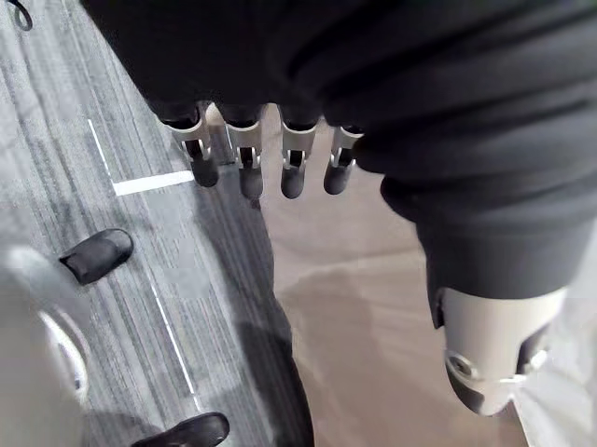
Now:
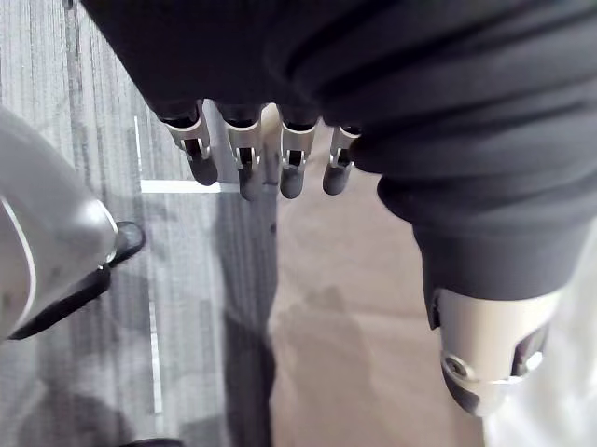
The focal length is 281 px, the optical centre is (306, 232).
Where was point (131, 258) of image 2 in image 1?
[125, 262]
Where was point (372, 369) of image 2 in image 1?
[372, 306]
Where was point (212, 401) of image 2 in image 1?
[238, 372]
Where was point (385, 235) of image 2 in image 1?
[361, 185]
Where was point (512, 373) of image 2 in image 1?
on the gripper
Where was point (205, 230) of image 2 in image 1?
[189, 220]
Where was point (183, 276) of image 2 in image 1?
[180, 268]
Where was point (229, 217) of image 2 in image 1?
[210, 203]
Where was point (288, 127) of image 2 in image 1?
on the gripper
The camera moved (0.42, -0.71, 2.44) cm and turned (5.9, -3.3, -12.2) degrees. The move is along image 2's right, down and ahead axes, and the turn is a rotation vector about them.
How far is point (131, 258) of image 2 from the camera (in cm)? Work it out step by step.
In image 1: (125, 262)
Lens distortion: small
Without the rotation = (125, 262) rotated by (-5.9, 3.3, 12.2) degrees = (140, 253)
Parallax in x = 140 - 131 = 9 px, too small to triangulate
Estimated depth: about 56.0 cm
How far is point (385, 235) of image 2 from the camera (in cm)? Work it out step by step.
In image 1: (361, 185)
Lens distortion: small
Without the rotation = (361, 185) rotated by (-5.9, 3.3, 12.2) degrees = (383, 228)
Parallax in y = 228 - 235 = -7 px, too small to triangulate
Estimated depth: about 32.1 cm
